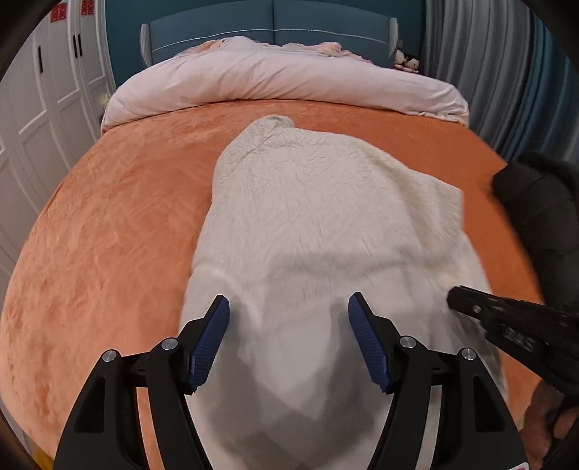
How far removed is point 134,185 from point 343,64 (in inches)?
30.24

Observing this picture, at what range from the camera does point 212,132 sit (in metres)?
0.50

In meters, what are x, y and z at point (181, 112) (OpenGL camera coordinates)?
(-0.400, 0.471, -0.644)

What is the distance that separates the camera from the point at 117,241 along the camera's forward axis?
0.28 m

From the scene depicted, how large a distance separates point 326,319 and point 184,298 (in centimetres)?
18.5

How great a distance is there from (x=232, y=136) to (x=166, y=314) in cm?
42.6

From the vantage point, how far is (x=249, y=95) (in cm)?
66.9

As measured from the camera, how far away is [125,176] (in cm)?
39.4

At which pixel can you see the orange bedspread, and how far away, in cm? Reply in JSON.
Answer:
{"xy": [108, 224], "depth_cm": 30.0}

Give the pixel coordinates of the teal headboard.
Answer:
(271, 28)

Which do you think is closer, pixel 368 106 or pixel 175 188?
pixel 175 188

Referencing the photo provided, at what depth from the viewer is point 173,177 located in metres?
0.38

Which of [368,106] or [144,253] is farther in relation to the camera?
[368,106]

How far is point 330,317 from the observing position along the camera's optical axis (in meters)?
0.12

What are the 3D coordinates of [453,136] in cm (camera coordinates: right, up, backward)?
(63.0, 41.1, -62.6)

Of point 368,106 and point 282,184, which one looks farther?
point 368,106

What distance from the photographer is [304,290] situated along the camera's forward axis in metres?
0.13

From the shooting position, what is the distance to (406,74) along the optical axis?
64.4 cm

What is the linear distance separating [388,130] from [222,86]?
22.76 inches

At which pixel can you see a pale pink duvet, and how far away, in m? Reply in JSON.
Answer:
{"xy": [282, 75], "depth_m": 0.605}

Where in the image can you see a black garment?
[543, 202]
